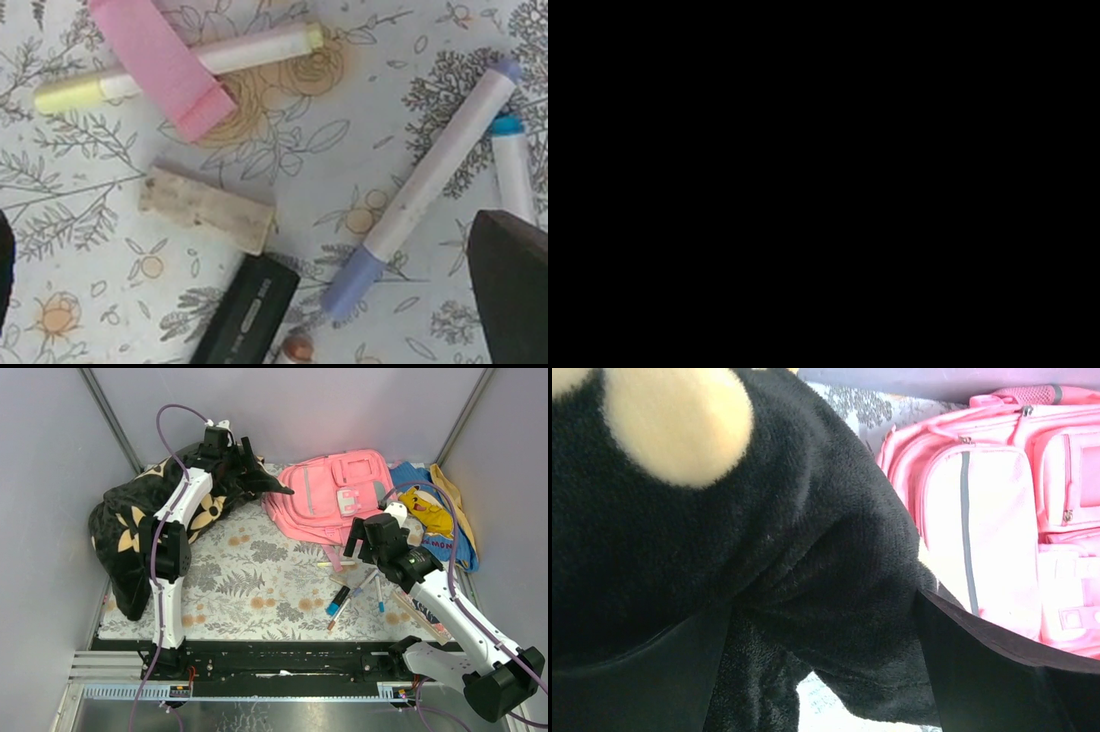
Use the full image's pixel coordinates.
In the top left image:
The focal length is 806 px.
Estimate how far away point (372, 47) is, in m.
0.327
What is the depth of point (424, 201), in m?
0.316
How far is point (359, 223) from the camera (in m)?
0.328
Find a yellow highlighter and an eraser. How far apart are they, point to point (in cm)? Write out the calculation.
Yellow highlighter: at (255, 49), depth ~ 32.2 cm
Eraser: at (210, 204), depth ~ 32.5 cm
Offset across the image ~ 6.5 cm
Depth offset = 32.5 - 32.2 = 0.3 cm
Distance = sqrt(offset across the image**2 + depth offset**2) = sqrt(6.5**2 + 0.3**2) = 6.5 cm
